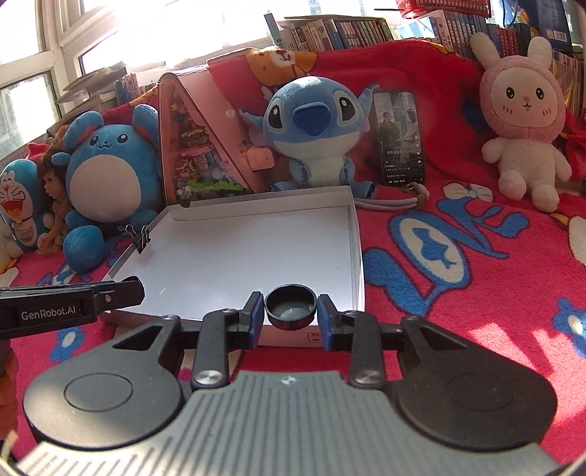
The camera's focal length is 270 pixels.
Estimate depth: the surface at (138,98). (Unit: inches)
about 16 in

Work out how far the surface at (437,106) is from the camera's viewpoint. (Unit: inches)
about 15 in

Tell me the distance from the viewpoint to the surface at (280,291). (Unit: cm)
about 16 cm

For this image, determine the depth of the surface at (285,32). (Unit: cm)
about 41 cm

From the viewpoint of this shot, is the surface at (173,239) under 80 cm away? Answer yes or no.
yes

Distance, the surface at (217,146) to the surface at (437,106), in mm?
about 372 mm

